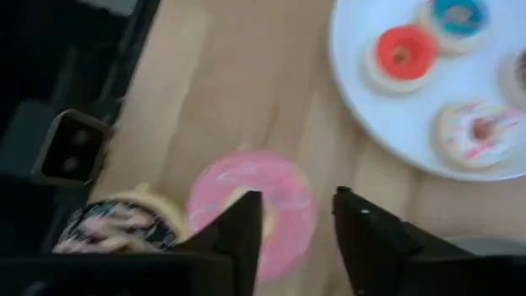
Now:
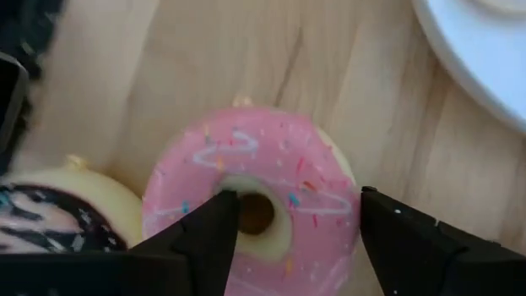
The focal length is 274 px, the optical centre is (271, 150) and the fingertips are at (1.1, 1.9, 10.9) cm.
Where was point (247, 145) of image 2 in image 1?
[250, 169]
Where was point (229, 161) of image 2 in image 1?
[239, 178]
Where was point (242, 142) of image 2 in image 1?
[247, 168]
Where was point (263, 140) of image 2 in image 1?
[259, 167]
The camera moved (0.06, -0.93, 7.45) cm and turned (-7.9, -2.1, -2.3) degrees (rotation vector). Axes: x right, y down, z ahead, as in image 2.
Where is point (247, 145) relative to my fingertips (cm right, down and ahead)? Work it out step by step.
Same point in image 1: (250, 169)
Lens distortion: small, but the parallax is too slight for a reliable depth
Estimated depth ≈ 9.4 cm
Right of the camera = (x - centre x) · depth / focal length = (247 - 271) · 9.4 / 274 = -0.8 cm
Down from the camera = (y - centre y) · depth / focal length = (145 - 150) · 9.4 / 274 = -0.2 cm
From the fingertips = (right, down, depth) - fingertips = (-0.8, -0.2, 9.4) - (1.1, 1.9, 10.9) = (-1.9, -2.1, -1.5) cm
Between the fingers? no
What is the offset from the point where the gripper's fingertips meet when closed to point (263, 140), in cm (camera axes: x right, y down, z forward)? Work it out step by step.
Same point in image 1: (259, 167)
Lens distortion: small, but the parallax is too slight for a reliable depth
Estimated depth ≈ 9.4 cm
Right of the camera = (x - centre x) · depth / focal length = (263 - 271) · 9.4 / 274 = -0.3 cm
Down from the camera = (y - centre y) · depth / focal length = (140 - 150) · 9.4 / 274 = -0.3 cm
From the fingertips = (right, down, depth) - fingertips = (-0.3, -0.3, 9.4) - (1.1, 1.9, 10.9) = (-1.4, -2.2, -1.5) cm
Between the fingers? no
